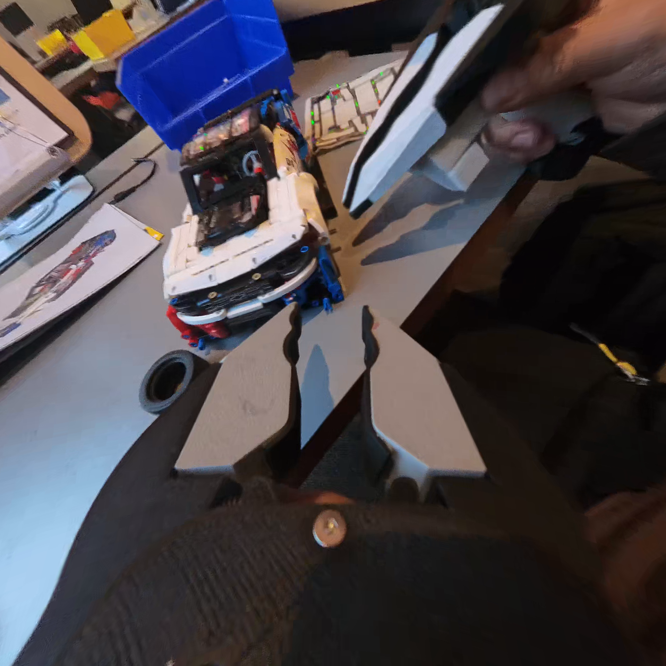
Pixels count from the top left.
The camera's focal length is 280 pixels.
the spot at pixel (552, 301) depth value: 48.3 centimeters
lens-to-spot at pixel (84, 313) distance: 29.6 centimeters
which nearer the spot at pixel (214, 324) or the spot at pixel (447, 159): The spot at pixel (447, 159)
